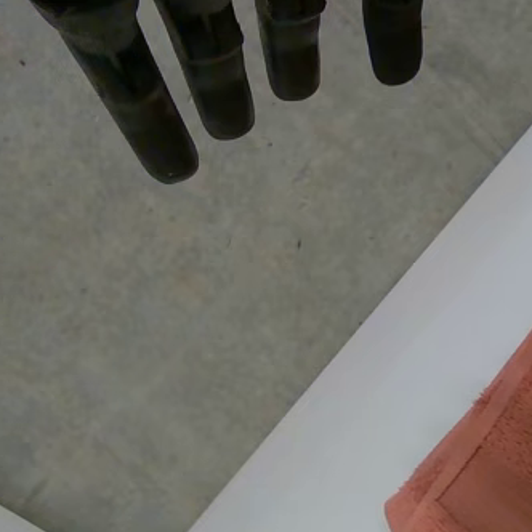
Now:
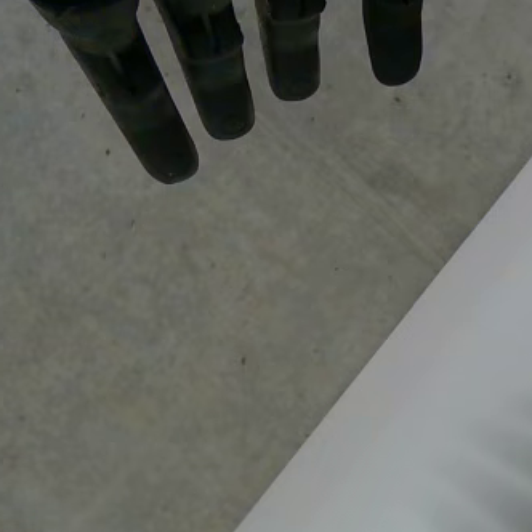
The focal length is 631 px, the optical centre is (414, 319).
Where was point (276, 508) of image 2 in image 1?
[331, 388]
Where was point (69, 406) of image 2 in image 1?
[129, 280]
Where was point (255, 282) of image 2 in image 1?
[312, 164]
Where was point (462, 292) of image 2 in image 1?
[526, 176]
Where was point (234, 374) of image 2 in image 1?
[290, 257]
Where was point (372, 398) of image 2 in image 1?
[430, 281]
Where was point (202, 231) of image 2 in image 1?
[260, 108]
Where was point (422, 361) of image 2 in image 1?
[484, 242]
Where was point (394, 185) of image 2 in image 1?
[457, 67]
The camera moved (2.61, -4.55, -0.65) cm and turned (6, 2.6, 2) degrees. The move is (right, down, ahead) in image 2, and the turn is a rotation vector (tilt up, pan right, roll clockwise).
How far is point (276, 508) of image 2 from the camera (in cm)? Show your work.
In image 1: (331, 388)
Lens distortion: small
Without the rotation = (331, 388) rotated by (-6, -2.6, -2) degrees = (304, 460)
Shift in y = 460 − 508 = -48 px
Pixels from centre = 460 − 319 = 141 px
Depth = (focal length × move down − pixels from centre × move ahead) / shift = (631 × (-4.55) − 141 × (-0.65)) / (-48) = (-2871.05 − (-91.65)) / (-48) = -2779.4 / (-48) = 57.9 cm
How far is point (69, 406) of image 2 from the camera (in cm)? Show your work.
In image 1: (129, 280)
Lens distortion: small
Without the rotation = (129, 280) rotated by (-6, -2.6, -2) degrees = (94, 357)
Shift in y = 357 − 406 = -49 px
Pixels from centre = 357 − 319 = 38 px
Depth = (focal length × move down − pixels from centre × move ahead) / shift = (631 × (-4.55) − 38 × (-0.65)) / (-49) = (-2871.05 − (-24.7)) / (-49) = -2846.35 / (-49) = 58.1 cm
